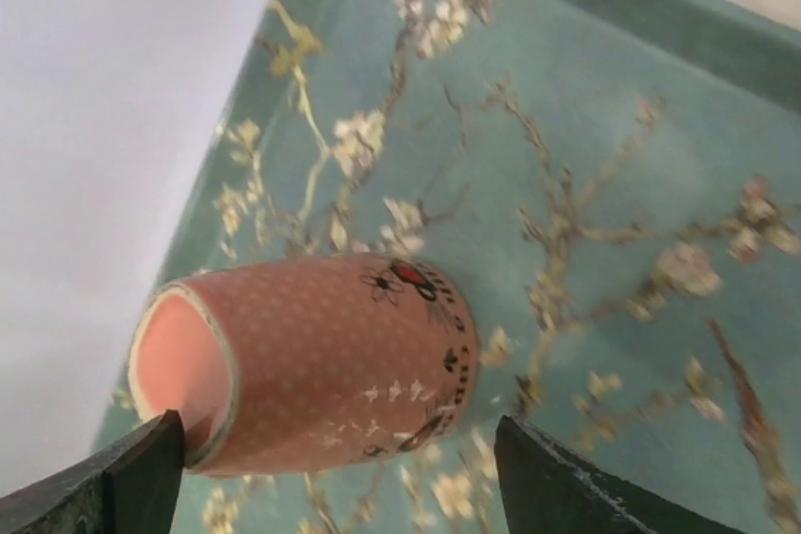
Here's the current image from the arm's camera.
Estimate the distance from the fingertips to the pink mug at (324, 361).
17 mm

